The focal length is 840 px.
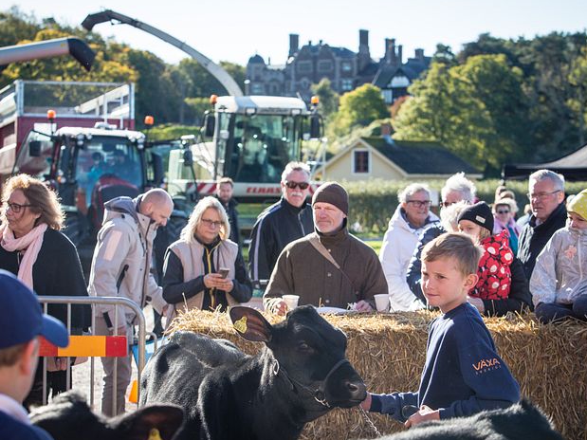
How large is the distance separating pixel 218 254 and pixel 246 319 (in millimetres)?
2836

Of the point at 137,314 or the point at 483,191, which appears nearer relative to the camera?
the point at 137,314

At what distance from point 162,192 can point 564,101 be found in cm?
7755

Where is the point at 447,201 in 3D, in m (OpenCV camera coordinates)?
(1.53, -0.18, 8.39)

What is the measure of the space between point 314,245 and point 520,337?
157 centimetres

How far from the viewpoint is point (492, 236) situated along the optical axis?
5.95 meters

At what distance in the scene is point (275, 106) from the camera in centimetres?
2149

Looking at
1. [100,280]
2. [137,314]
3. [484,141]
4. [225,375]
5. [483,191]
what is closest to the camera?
[225,375]

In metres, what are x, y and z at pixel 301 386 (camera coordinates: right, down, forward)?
(0.04, 0.85, 4.26)

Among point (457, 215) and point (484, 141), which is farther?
point (484, 141)

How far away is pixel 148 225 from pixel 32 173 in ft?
40.6

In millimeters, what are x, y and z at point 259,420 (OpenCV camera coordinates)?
(-180, 1060, 4430)

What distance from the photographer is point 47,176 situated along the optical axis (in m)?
17.3

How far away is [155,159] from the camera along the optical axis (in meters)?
17.2

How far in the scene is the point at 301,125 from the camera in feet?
70.3

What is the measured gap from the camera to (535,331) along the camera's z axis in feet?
18.7

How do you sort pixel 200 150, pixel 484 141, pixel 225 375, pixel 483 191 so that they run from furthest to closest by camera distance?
pixel 484 141
pixel 483 191
pixel 200 150
pixel 225 375

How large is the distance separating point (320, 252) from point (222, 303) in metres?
1.46

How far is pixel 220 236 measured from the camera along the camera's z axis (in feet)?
24.0

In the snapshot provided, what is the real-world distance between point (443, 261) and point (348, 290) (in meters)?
2.30

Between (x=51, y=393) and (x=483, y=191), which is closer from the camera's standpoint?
(x=51, y=393)

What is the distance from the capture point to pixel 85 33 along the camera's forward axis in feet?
252

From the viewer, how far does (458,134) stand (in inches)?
3054
